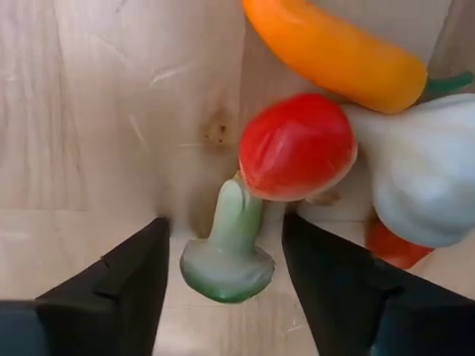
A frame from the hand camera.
Query: Express, in the camera's frame, the shift needed to bring the green-stemmed mushroom at <227, 267> to the location of the orange pepper at <352, 63>: left/right, up/down, forward/back.
(1) right 2.5 cm, down 4.9 cm, back 2.1 cm
(2) right 2.5 cm, up 4.9 cm, back 2.1 cm
(3) left 2.5 cm, up 4.9 cm, back 2.1 cm
(4) left 2.5 cm, down 4.9 cm, back 2.1 cm
Result: (2) right 2.5 cm, up 4.9 cm, back 2.1 cm
Query: In the wrist camera image, does the orange pepper need to be moved right or left to be at the garlic bulb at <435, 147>?
(1) right
(2) left
Result: (1) right
Query: Pick right or left: which side of the garlic bulb is the tomato at <297, 144> on in the image?
(1) right
(2) left
Result: (2) left
Query: Is the orange pepper down or up from the garlic bulb, going by the image?
(1) down
(2) up
Result: (2) up
Query: To get to the tomato at <297, 144>, what vertical direction in the photo does the orange pepper need to move in?
(1) down
(2) up
Result: (1) down
Query: Is the tomato at <297, 144> narrow enough to go between the gripper's fingers at their full opening of 4 cm?
(1) Yes
(2) No
Result: (1) Yes
